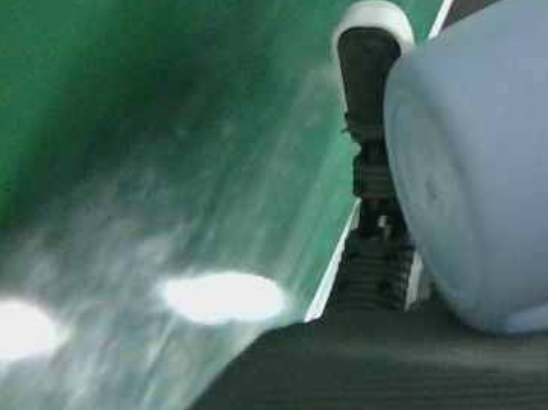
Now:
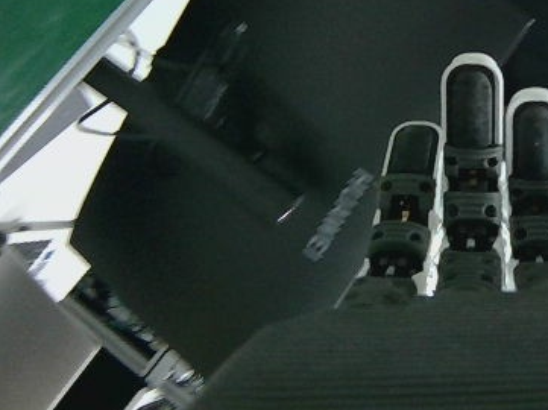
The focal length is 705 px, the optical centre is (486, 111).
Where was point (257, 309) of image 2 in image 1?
hidden
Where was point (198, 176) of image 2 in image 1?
hidden
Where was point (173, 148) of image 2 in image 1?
hidden
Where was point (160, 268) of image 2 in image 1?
hidden
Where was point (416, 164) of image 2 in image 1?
moved
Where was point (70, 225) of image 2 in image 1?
hidden
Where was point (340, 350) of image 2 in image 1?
on the gripper
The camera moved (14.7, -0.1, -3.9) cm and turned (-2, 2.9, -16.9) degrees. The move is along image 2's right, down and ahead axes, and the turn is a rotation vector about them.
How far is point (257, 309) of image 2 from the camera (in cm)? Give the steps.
Same point in image 1: hidden, so can't triangulate
Depth by eye ≈ 72.7 cm
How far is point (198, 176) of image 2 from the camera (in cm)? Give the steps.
Same point in image 1: hidden, so can't triangulate
Depth by eye ≈ 73.7 cm
